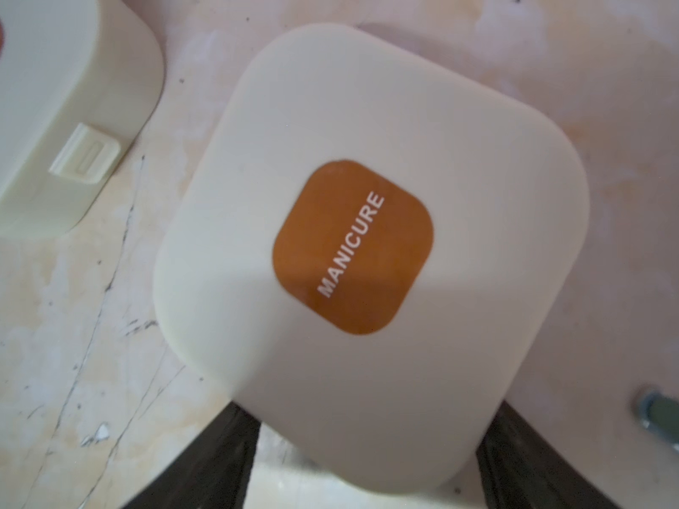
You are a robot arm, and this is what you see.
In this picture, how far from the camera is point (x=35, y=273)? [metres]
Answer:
It's roughly 0.143m from the lens.
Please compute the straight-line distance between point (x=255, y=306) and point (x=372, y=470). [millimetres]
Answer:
It's about 53mm.
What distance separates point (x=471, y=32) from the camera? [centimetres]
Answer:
About 10.4cm.
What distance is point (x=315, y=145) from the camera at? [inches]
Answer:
About 3.4in from the camera.
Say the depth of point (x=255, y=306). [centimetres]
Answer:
That's 8.6cm.
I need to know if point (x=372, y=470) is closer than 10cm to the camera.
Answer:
yes
